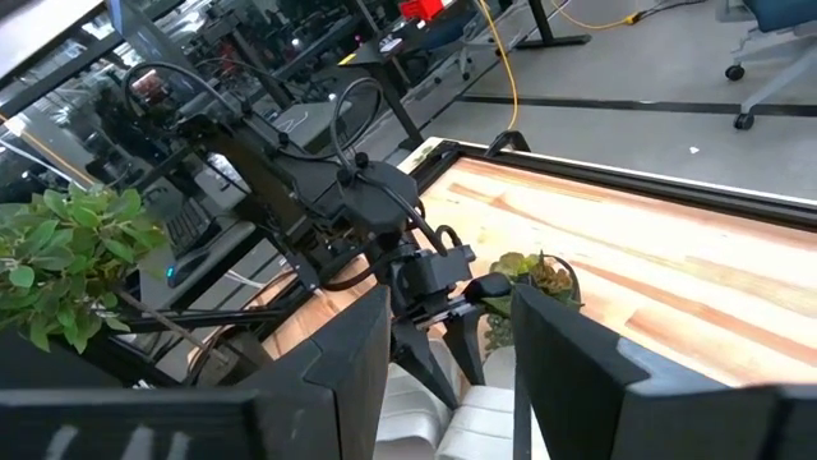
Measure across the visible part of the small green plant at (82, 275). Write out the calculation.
Real span ~ 21.0 cm
Edges: (82, 189), (82, 352)
Apparent span = 352 - 189 = 163 px
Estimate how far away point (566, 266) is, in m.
0.474
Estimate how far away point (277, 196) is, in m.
0.696
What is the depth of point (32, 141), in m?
3.076
